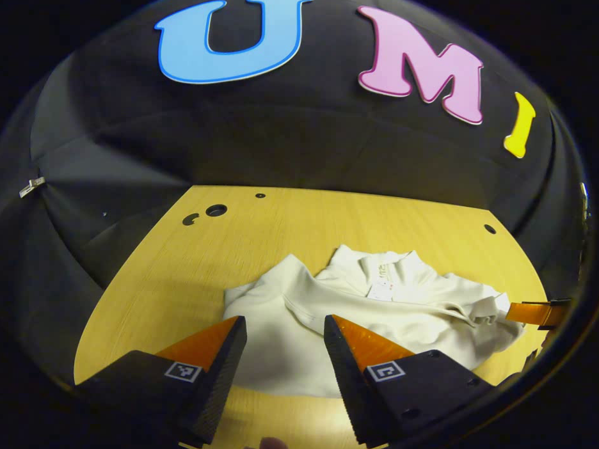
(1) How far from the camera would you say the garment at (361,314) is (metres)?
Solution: 0.269 m.
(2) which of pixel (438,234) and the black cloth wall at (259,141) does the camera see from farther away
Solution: That would be pixel (438,234).
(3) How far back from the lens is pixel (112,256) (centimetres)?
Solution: Estimated at 42.9 cm.
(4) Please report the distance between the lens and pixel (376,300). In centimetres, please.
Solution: Around 27.9 cm.
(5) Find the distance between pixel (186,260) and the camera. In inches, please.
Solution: I'd estimate 13.4 in.
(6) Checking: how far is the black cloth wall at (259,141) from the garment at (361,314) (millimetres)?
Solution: approx 399 mm
